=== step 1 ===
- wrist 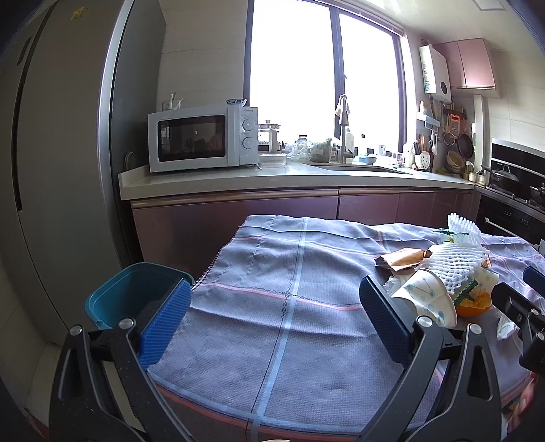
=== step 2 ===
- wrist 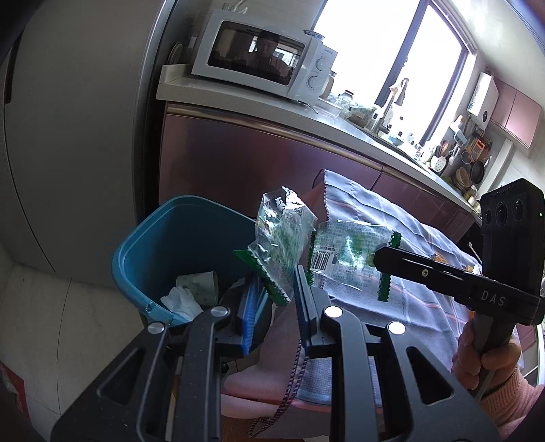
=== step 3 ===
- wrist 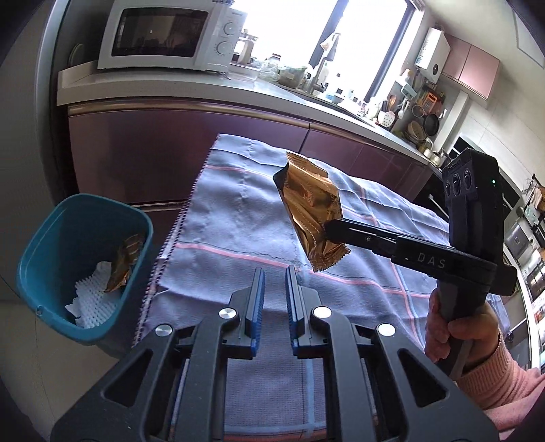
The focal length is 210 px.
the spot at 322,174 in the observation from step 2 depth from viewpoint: 44.7 cm.
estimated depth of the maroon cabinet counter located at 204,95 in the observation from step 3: 42.0 cm.
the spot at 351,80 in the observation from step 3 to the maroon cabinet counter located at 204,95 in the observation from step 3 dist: 144.0 cm.
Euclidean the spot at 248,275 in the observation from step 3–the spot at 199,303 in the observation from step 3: 5.3 cm.
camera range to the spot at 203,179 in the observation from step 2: 56.1 cm.
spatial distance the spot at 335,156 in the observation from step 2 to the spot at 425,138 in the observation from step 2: 157.3 cm.
